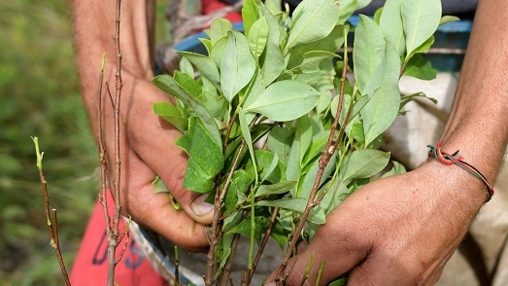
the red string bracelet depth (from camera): 837 mm
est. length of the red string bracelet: 58 mm
